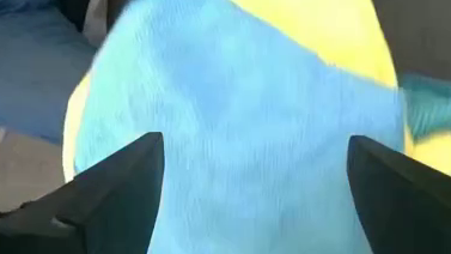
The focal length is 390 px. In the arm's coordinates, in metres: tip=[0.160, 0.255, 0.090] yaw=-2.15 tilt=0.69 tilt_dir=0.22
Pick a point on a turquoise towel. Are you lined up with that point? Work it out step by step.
Turquoise towel: pixel (233, 103)
Spot straight below the gripper: (341, 136)
Gap right in the picture ~ -0.035 m
Gap up in the picture ~ 0.014 m
Picture right, in the arm's axes = (cos(yaw), sin(yaw)) = (cos(-2.15), sin(-2.15)) = (-0.547, -0.837)
Picture up, in the arm's axes = (-sin(yaw), cos(yaw)) = (0.837, -0.547)
Move = gap right * picture right + gap up * picture up = -0.035 * (-0.547, -0.837) + 0.014 * (0.837, -0.547) = (0.031, 0.022) m
Target = tip + move = (0.160, 0.255) + (0.031, 0.022) = (0.191, 0.277) m
Distance to move = sqrt(0.031**2 + 0.022**2) = 0.038 m
Lined up (within 0.02 m)? 0.038 >= 0.02, so no
